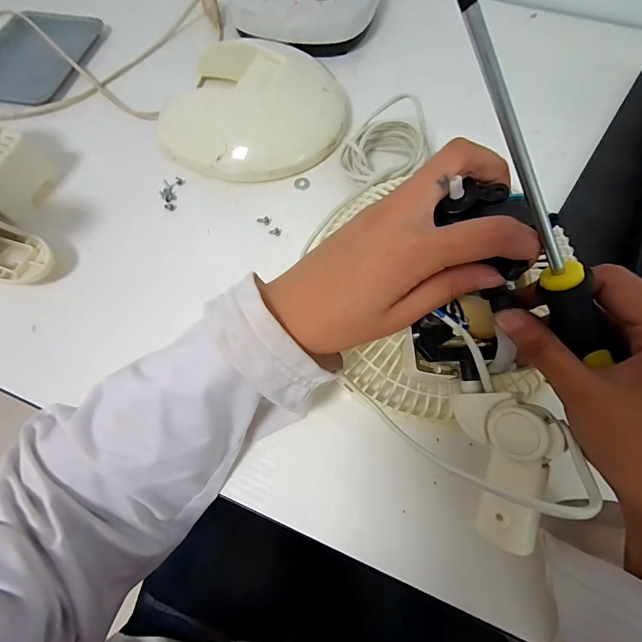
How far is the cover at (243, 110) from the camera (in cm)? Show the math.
Opposite edges: (159, 115), (350, 115)
True span ≈ 20.1 cm
Span in pixels = 350 - 159 = 191 px
Focal length ≈ 330 px
Distance = focal length * true span / span in pixels = 330 * 20.1 / 191 = 34.7 cm
